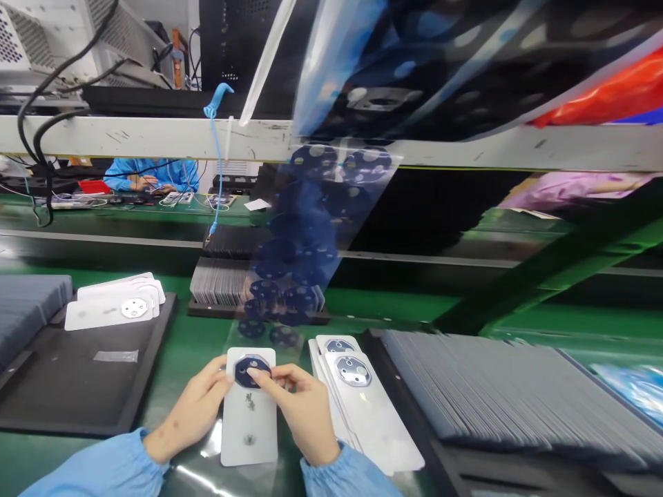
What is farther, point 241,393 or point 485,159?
point 485,159

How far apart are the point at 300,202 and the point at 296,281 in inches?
6.51

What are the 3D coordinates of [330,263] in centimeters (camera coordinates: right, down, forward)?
(-0.2, 2.9, 36.8)

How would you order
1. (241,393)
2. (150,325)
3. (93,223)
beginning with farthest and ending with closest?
1. (93,223)
2. (150,325)
3. (241,393)

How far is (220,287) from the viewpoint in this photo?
42.0 centimetres

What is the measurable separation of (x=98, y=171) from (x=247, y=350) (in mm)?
1771

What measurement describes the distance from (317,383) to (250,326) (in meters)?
0.141

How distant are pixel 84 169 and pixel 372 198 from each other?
6.074 ft

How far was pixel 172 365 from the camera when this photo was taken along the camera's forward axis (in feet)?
1.023

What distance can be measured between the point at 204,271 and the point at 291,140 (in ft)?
1.235

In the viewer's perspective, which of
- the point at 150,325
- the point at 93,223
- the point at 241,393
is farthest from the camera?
the point at 93,223

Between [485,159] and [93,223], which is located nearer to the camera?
[485,159]

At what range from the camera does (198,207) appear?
936mm

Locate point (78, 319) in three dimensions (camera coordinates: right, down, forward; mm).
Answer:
(-459, 192, 268)

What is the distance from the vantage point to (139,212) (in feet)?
2.644

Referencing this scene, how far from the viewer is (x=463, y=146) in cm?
32.9

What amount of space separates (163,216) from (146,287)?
728mm

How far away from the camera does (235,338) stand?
37.4 cm

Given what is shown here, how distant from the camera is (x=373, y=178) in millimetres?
304

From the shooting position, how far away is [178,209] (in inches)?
35.32

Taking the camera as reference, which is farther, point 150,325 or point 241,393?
point 150,325

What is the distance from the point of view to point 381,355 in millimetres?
482

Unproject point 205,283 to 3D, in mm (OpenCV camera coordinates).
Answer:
(-244, 99, 414)
